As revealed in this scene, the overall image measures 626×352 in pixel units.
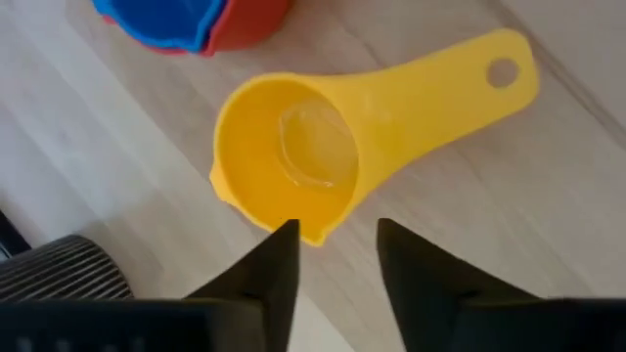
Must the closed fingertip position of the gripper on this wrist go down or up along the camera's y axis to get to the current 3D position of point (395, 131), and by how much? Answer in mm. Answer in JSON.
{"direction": "up", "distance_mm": 37}

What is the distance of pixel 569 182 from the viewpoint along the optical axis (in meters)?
0.134

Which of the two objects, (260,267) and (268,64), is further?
(268,64)

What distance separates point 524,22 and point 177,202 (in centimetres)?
24.0

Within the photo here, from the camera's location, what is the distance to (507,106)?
11.0cm

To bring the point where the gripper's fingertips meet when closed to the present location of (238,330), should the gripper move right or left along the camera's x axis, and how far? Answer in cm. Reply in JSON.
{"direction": "left", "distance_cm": 2.1}

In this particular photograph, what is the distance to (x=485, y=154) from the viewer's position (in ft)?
0.475

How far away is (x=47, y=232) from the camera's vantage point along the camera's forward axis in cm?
35.5

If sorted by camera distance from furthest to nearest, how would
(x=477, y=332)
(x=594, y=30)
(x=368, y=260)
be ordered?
(x=368, y=260) → (x=594, y=30) → (x=477, y=332)

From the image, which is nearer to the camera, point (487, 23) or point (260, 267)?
point (260, 267)

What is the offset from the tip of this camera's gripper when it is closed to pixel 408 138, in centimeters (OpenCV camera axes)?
(2.4, -3.4, 0.8)

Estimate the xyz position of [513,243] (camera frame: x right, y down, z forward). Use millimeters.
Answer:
(95, 31, 151)

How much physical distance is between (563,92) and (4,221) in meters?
0.554

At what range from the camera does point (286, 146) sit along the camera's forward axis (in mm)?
178

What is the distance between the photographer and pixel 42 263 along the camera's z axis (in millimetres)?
285

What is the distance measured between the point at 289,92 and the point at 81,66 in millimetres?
206

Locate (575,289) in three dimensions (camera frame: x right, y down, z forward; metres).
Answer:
(0.120, 0.051, 0.145)

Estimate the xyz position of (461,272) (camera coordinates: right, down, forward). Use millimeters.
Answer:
(31, 20, 66)

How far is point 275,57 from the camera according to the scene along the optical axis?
175 mm

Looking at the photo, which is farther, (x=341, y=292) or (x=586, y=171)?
(x=341, y=292)

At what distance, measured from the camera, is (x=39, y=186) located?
332mm

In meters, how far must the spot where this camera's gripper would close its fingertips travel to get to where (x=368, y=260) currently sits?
0.085

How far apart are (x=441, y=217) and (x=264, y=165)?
0.315 feet

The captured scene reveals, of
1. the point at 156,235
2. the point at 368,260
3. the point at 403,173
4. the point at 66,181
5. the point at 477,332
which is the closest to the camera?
the point at 477,332

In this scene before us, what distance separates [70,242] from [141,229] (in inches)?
4.11

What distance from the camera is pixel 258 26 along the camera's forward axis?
149mm

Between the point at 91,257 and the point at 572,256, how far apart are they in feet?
1.238
